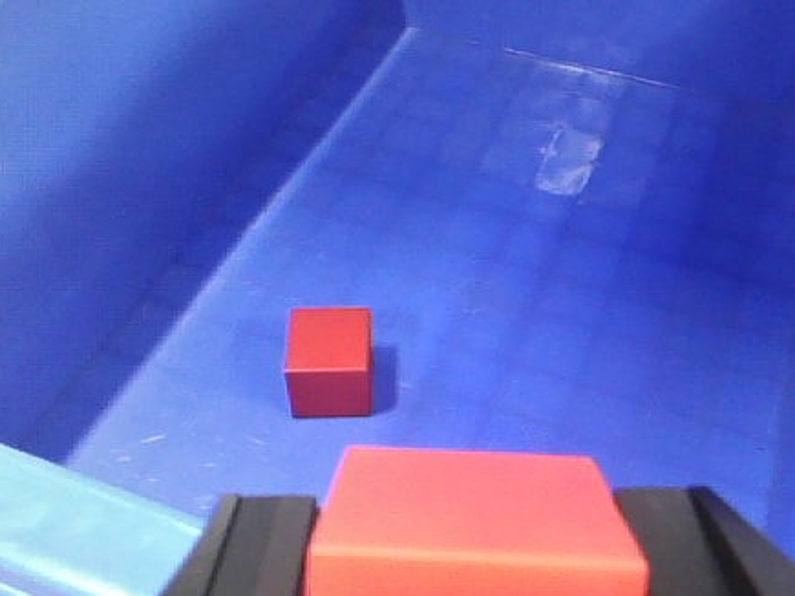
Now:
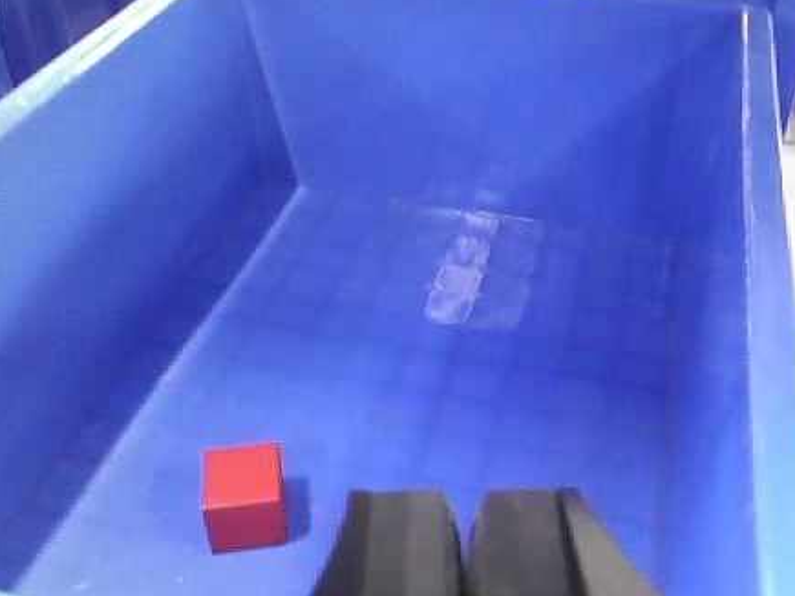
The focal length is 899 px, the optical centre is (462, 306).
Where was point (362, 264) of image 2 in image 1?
[471, 120]
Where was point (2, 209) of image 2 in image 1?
[85, 21]
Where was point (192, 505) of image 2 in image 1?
[275, 366]
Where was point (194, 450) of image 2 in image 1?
[280, 307]
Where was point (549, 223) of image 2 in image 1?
[684, 90]
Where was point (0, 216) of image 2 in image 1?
[82, 29]
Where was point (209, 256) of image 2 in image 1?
[307, 98]
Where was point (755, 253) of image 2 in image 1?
out of view
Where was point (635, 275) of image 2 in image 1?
[778, 157]
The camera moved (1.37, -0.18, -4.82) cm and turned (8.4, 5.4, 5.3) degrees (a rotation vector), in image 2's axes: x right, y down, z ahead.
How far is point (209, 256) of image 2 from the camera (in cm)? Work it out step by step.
Match in image 1: (307, 98)
Lens distortion: small
Corrected for the turn = (307, 98) rotated by (-8.4, -5.4, -5.3) degrees = (210, 249)
Shift in y = 249 − 256 = -7 px, too small to triangulate
Depth by eye ≈ 59.2 cm
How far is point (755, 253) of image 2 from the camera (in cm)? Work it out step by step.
Match in image 1: out of view, so can't triangulate
Depth by eye ≈ 34.5 cm
